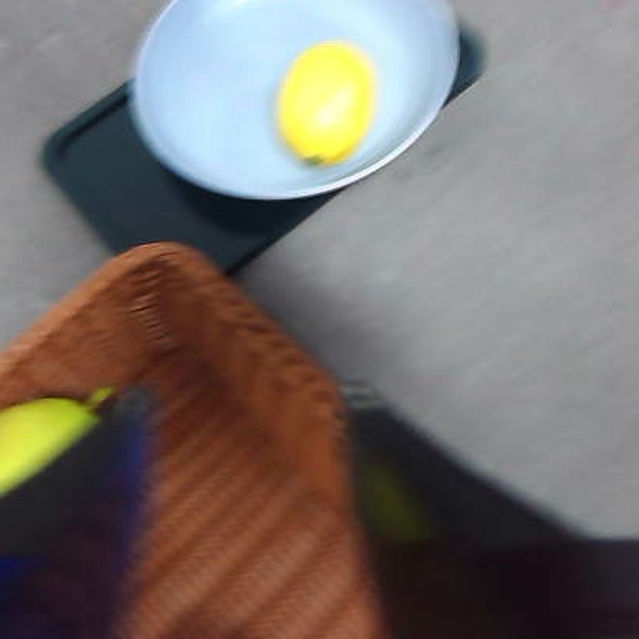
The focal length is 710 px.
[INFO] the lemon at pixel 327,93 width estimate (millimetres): 58
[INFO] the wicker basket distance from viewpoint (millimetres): 345
